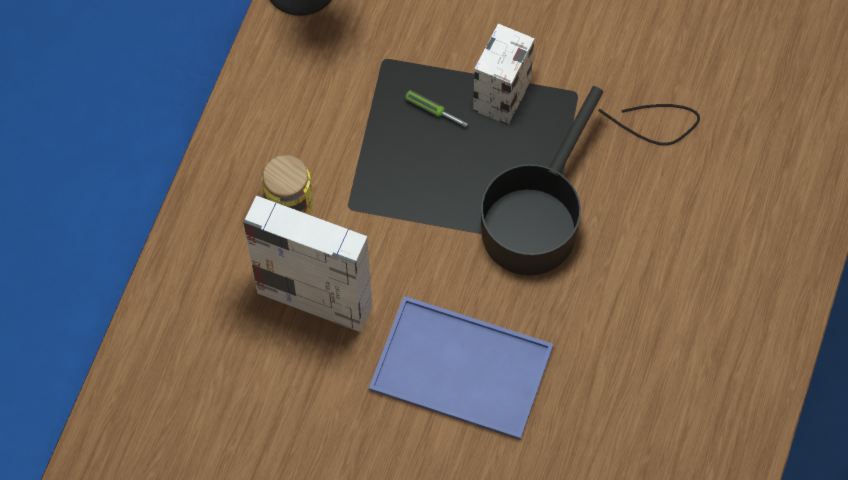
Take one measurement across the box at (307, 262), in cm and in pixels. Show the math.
True size ≈ 22.5 cm
Edges: (247, 240), (370, 286)
Size in pixels = √((370 - 247)² + (286 - 240)²) = 131 px
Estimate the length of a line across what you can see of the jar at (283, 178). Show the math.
True size ≈ 8.7 cm
Edges: (263, 171), (311, 189)
Size in pixels = √((311 - 263)² + (189 - 171)²) = 51 px
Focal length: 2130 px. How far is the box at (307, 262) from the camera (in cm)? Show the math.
Distance from the camera = focal length · true size / size in pixels = 2130 · 22.5 / 131 = 365.8 cm
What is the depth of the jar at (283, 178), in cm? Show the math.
Distance from the camera = focal length · true size / size in pixels = 2130 · 8.7 / 51 = 363.4 cm
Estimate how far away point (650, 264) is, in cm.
368.9
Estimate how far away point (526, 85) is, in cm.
380.7
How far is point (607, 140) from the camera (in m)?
3.786
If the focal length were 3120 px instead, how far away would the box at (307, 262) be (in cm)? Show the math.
Distance from the camera = focal length · true size / size in pixels = 3120 · 22.5 / 131 = 535.9 cm
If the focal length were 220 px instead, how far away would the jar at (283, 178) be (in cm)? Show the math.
Distance from the camera = focal length · true size / size in pixels = 220 · 8.7 / 51 = 37.5 cm
